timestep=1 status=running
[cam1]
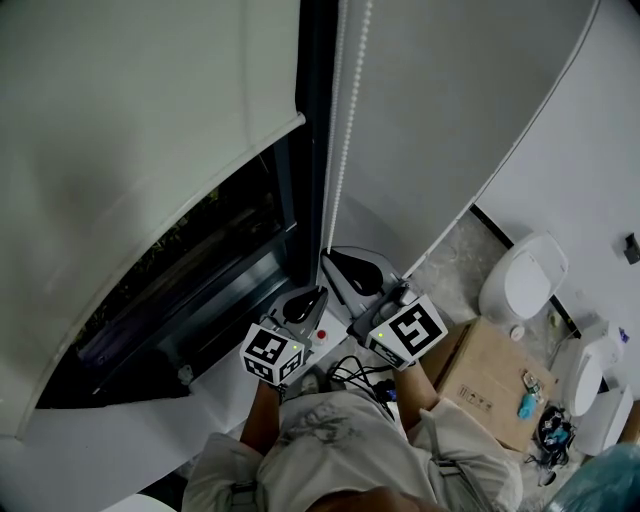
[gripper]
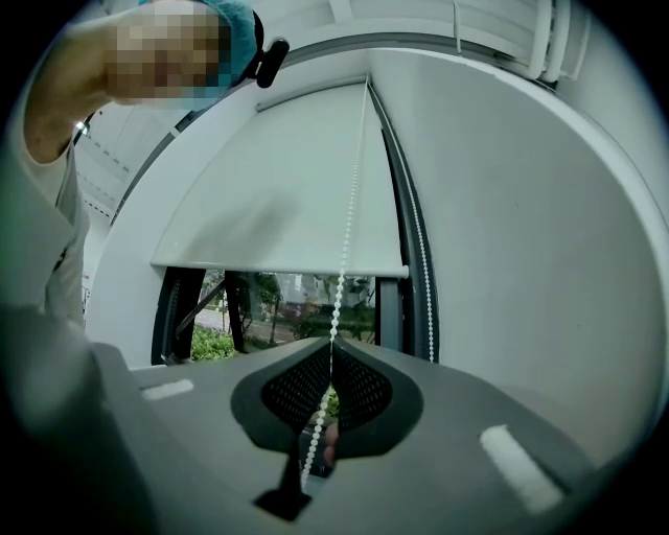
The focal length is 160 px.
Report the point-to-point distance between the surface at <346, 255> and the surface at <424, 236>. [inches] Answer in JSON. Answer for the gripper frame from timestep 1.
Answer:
{"answer_in": 5.3}
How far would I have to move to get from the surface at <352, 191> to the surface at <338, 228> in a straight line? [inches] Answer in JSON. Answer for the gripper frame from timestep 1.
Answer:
{"answer_in": 3.8}
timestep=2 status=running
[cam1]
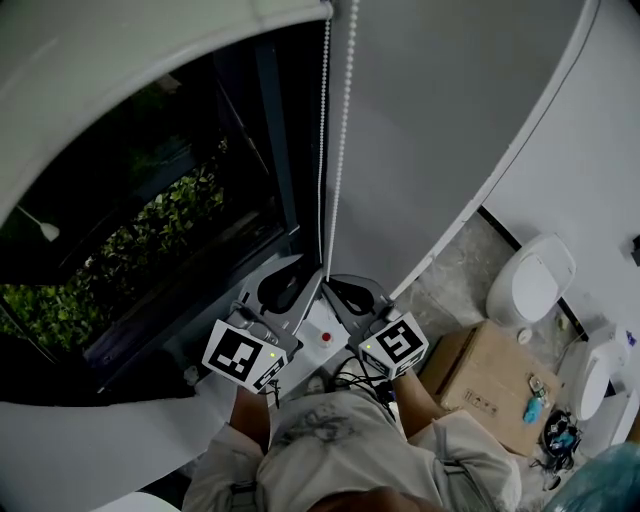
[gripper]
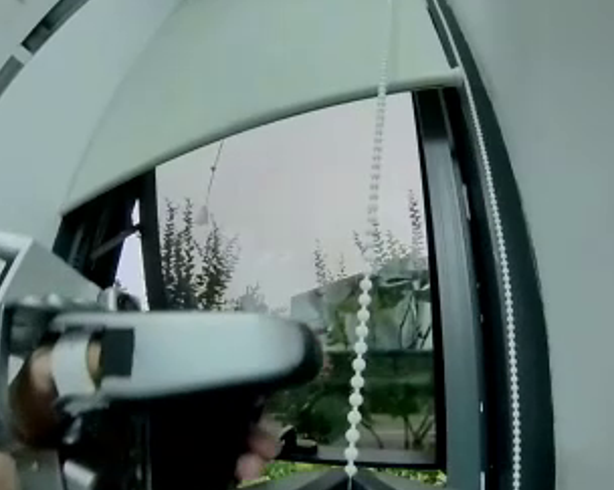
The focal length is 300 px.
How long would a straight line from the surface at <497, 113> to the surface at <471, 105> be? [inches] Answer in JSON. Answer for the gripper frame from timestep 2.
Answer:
{"answer_in": 1.4}
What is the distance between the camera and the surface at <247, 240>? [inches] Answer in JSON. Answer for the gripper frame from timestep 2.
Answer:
{"answer_in": 25.2}
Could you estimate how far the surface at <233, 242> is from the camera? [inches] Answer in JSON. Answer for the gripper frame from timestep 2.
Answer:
{"answer_in": 25.7}
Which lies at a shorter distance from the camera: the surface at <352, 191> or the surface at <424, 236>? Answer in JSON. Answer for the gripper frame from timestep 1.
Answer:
{"answer": "surface at <424, 236>"}
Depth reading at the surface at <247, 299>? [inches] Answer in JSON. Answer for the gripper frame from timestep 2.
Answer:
{"answer_in": 24.3}
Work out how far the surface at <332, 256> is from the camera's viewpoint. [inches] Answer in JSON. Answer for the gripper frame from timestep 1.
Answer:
{"answer_in": 10.7}
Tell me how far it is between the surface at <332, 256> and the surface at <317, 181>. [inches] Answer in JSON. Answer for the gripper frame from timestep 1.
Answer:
{"answer_in": 7.7}
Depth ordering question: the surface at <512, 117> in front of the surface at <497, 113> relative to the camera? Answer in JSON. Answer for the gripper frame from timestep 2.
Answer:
{"answer": true}
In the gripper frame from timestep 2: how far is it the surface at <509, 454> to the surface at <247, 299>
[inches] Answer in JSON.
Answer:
{"answer_in": 21.1}
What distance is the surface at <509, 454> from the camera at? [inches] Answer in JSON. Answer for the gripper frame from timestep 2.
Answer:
{"answer_in": 6.2}
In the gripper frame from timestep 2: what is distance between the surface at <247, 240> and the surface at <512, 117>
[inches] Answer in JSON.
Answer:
{"answer_in": 20.1}
